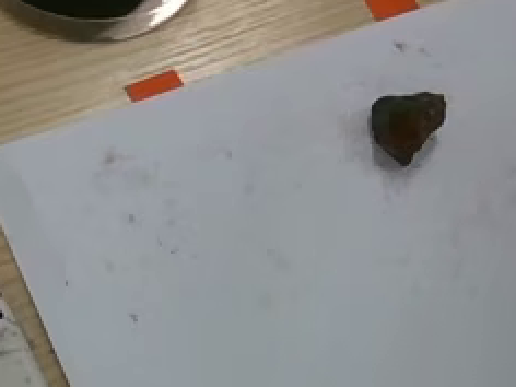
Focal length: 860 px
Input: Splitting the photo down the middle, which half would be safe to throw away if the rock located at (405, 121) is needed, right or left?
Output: Left
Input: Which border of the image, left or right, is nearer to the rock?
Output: Right
